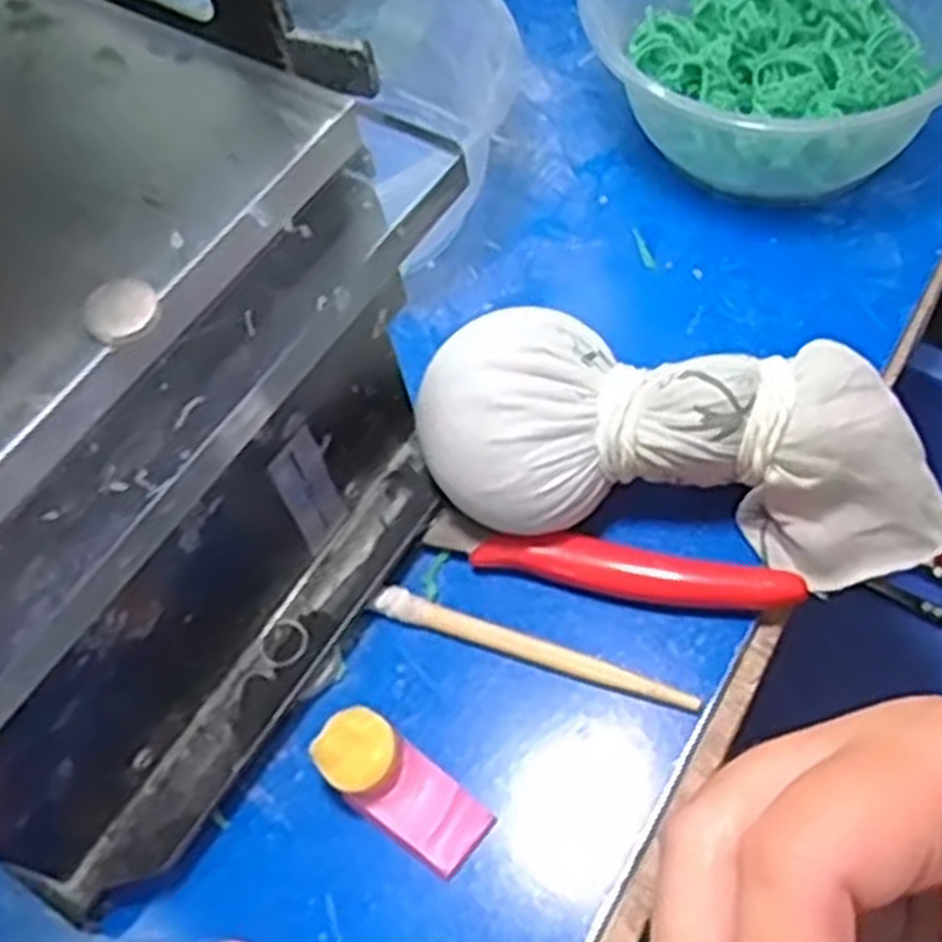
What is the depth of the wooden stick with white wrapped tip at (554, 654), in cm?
28.9
